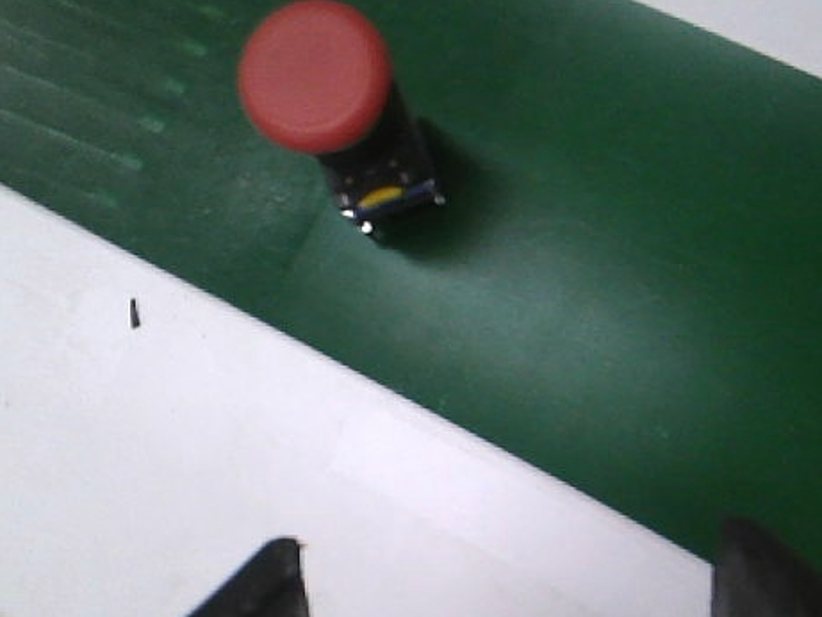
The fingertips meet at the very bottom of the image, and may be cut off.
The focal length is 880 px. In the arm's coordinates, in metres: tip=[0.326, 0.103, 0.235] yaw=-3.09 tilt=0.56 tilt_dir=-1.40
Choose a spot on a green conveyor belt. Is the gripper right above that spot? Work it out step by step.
Green conveyor belt: pixel (712, 284)
Spot straight below the gripper: (565, 554)
Gap right in the picture ≈ 0.050 m
Gap up in the picture ≈ 0.082 m
Picture right, in the arm's axes = (cos(yaw), sin(yaw)) = (cos(-3.09), sin(-3.09)) = (-0.999, -0.052)
Picture up, in the arm's axes = (-sin(yaw), cos(yaw)) = (0.052, -0.999)
Move = gap right · picture right + gap up · picture up = 0.050 · (-0.999, -0.052) + 0.082 · (0.052, -0.999) = (-0.046, -0.085) m
Target = tip + move = (0.326, 0.103) + (-0.046, -0.085) = (0.280, 0.018) m
Length of the move = √((-0.046)² + (-0.085)²) = 0.097 m
Lined up (within 0.02 m)? 0.097 ≥ 0.02, so no
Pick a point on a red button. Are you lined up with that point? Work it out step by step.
Red button: pixel (316, 70)
Spot straight below the gripper: (565, 554)
Gap right in the picture ≈ -0.050 m
Gap up in the picture ≈ 0.116 m
Picture right, in the arm's axes = (cos(yaw), sin(yaw)) = (cos(-3.09), sin(-3.09)) = (-0.999, -0.052)
Picture up, in the arm's axes = (-sin(yaw), cos(yaw)) = (0.052, -0.999)
Move = gap right · picture right + gap up · picture up = -0.050 · (-0.999, -0.052) + 0.116 · (0.052, -0.999) = (0.056, -0.113) m
Target = tip + move = (0.326, 0.103) + (0.056, -0.113) = (0.382, -0.010) m
Length of the move = √(0.056² + (-0.113)²) = 0.126 m
Lined up (within 0.02 m)? 0.126 ≥ 0.02, so no
